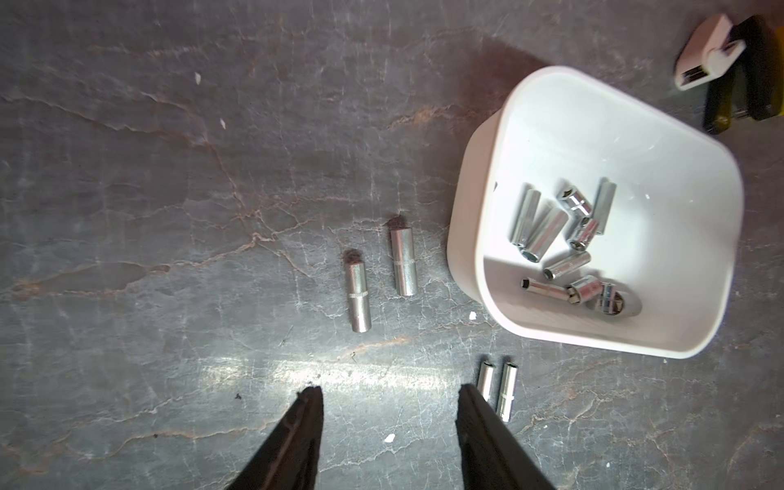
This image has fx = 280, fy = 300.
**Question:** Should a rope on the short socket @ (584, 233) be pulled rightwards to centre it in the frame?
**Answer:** no

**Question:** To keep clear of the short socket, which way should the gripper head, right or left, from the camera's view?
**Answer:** left

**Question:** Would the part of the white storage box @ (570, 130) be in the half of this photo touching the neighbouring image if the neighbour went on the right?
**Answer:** yes

